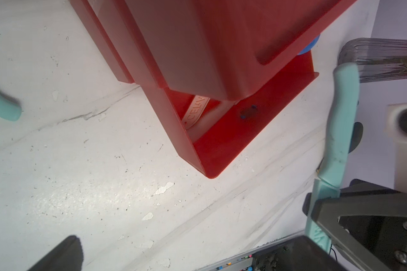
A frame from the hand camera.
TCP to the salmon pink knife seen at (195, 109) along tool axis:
171 millimetres
